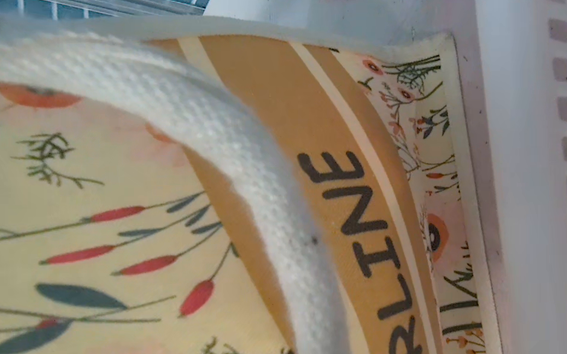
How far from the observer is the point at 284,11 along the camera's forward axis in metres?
0.480

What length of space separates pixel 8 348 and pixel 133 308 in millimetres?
24

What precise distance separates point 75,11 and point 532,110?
2.623 feet

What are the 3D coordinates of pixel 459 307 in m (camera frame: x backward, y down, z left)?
(-0.230, 0.076, -0.109)

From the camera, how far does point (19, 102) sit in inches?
4.51

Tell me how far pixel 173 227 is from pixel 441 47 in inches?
8.49

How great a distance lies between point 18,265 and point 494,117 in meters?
0.122

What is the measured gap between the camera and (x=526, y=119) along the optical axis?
0.335ft

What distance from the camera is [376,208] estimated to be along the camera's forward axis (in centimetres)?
13.5

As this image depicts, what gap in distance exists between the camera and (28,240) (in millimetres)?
106

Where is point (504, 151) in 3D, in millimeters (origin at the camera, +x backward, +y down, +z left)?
(-105, -7, -61)

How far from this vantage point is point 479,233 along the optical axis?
225mm

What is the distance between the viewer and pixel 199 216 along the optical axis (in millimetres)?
114

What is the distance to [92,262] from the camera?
10.6 centimetres

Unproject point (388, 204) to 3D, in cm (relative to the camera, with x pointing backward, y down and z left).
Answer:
(-13.8, 0.9, -3.7)

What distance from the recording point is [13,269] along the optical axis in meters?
0.103

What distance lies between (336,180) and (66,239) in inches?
2.94

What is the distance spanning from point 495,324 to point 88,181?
0.211 metres
